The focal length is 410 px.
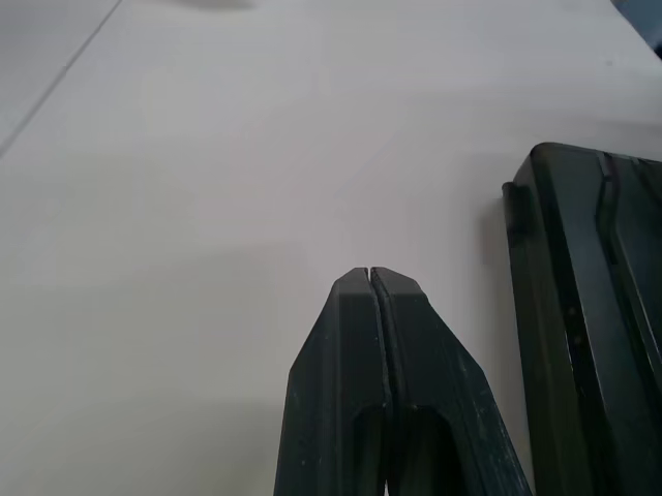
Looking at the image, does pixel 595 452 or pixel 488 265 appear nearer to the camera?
pixel 595 452

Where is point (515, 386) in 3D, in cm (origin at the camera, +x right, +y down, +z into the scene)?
(6.0, 4.5, 13.3)

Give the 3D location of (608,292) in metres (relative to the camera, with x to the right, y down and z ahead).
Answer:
(0.089, 0.014, 0.129)

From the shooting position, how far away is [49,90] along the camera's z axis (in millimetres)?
204

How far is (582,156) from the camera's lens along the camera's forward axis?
0.172m

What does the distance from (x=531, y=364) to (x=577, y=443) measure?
0.032 meters

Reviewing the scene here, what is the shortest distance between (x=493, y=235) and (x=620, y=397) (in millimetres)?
82

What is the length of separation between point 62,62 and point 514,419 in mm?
270

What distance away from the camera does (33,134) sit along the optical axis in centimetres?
18.4

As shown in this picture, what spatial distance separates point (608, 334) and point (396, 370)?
94mm

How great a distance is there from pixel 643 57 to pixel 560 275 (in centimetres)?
27.8

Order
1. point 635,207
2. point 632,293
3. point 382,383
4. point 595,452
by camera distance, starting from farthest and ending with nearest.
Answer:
1. point 635,207
2. point 632,293
3. point 595,452
4. point 382,383

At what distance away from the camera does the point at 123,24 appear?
0.806 feet

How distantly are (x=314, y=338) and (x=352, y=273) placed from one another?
2.3 centimetres

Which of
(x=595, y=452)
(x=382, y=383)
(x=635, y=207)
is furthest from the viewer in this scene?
(x=635, y=207)

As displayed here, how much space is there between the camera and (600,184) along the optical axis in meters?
0.163

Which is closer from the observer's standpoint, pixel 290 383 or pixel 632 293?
pixel 290 383

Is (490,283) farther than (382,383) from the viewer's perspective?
Yes

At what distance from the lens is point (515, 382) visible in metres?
0.134

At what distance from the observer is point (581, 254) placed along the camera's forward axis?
0.139 meters

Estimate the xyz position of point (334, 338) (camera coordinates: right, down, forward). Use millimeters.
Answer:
(1, 14, 65)

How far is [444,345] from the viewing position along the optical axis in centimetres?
6.6

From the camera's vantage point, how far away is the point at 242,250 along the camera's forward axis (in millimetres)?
155
